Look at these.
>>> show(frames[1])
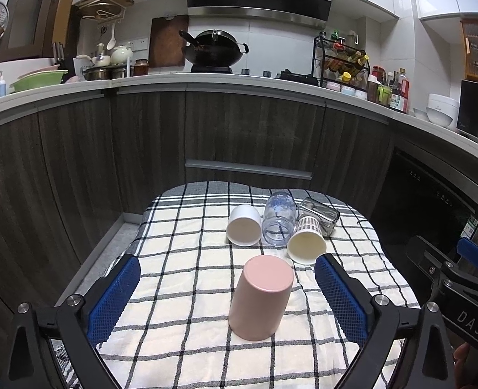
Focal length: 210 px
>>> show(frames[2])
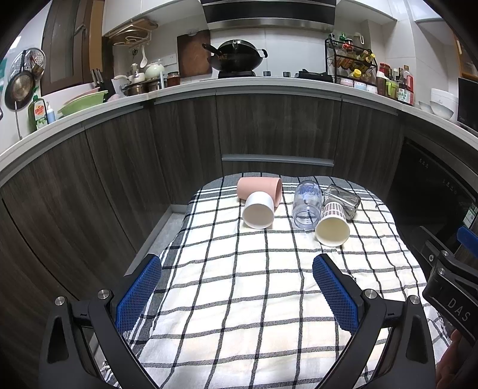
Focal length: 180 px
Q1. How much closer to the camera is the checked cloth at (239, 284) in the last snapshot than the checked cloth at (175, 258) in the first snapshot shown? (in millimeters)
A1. 62 millimetres.

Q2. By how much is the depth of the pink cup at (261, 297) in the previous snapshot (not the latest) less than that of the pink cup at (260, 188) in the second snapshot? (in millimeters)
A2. 241 millimetres.

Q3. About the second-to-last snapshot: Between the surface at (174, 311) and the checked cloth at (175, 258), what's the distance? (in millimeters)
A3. About 112 millimetres.

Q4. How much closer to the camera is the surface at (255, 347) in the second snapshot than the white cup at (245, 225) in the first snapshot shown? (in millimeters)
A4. 192 millimetres.

